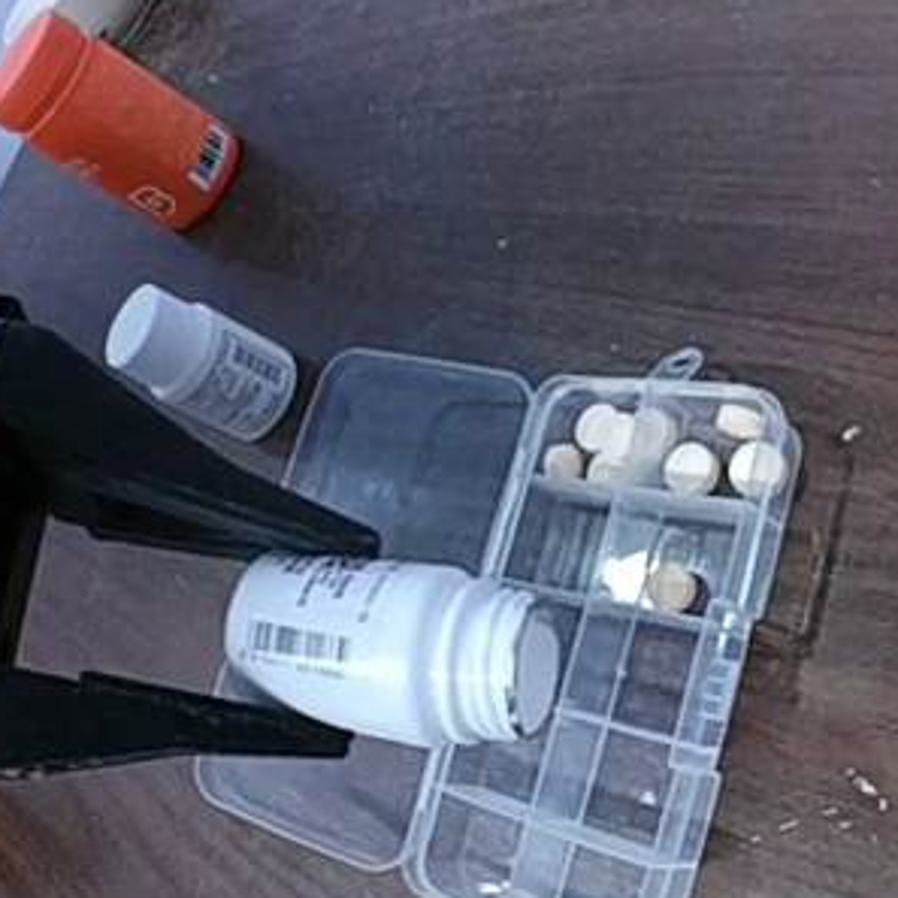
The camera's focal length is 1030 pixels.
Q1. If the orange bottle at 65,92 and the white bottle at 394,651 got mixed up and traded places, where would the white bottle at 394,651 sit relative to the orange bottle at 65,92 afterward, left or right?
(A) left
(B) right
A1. (A) left

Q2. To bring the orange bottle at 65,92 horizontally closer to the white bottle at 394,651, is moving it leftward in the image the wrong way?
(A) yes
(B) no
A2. (A) yes

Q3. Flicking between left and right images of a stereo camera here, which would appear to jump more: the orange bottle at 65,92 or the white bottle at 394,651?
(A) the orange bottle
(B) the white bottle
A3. (B) the white bottle

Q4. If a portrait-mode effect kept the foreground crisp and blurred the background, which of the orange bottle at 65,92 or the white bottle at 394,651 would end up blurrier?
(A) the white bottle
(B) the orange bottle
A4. (B) the orange bottle

